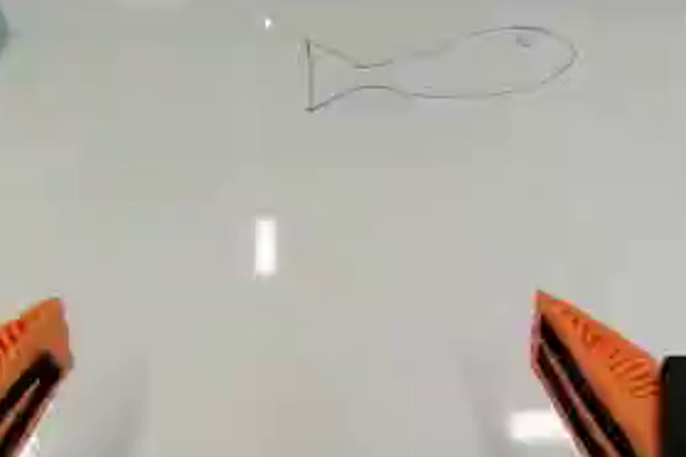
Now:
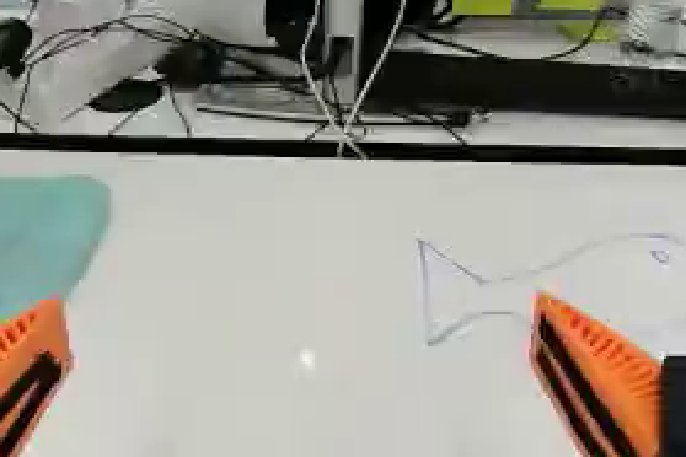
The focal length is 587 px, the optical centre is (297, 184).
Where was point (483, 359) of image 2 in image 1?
[356, 117]
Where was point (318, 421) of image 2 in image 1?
[204, 166]
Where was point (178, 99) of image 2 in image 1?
out of view
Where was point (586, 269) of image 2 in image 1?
[457, 53]
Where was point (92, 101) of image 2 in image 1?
out of view
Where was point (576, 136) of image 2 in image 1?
out of view
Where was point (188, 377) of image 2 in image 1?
[83, 145]
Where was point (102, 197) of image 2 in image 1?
out of view
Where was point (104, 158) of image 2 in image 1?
out of view
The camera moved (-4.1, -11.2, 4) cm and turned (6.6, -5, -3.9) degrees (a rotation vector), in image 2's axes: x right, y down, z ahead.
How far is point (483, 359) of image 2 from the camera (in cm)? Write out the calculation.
Match in image 1: (356, 117)
Lens distortion: small
Without the rotation = (356, 117) rotated by (-6.6, 5, 3.9) degrees = (410, 190)
Parallax in y = 190 - 359 = -169 px
Pixels from centre = 190 - 184 = 6 px
Depth = (focal length * move down - pixels from centre * move ahead) / parallax = (587 * (-11.2) - 6 * 4) / (-169) = (-6574.4 - 24) / (-169) = -6598.4 / (-169) = 39.0 cm
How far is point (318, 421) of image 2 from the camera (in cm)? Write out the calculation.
Match in image 1: (204, 166)
Lens distortion: small
Without the rotation = (204, 166) rotated by (-6.6, 5, 3.9) degrees = (255, 229)
Parallax in y = 229 - 421 = -192 px
Pixels from centre = 229 - 184 = 45 px
Depth = (focal length * move down - pixels from centre * move ahead) / parallax = (587 * (-11.2) - 45 * 4) / (-192) = (-6574.4 - 180) / (-192) = -6754.4 / (-192) = 35.2 cm
